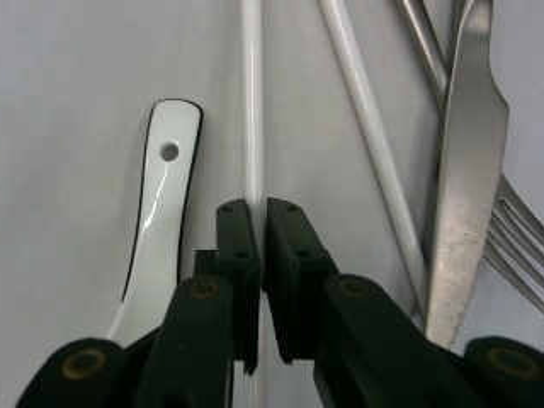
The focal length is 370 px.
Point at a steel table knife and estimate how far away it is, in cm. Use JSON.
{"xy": [476, 109], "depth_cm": 12.3}
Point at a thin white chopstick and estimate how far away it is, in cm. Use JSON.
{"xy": [391, 196], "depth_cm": 13.0}
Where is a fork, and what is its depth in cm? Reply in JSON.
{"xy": [515, 221], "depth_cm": 12.9}
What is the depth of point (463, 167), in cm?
12.2
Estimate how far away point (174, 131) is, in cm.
12.0
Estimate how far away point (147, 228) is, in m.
0.116
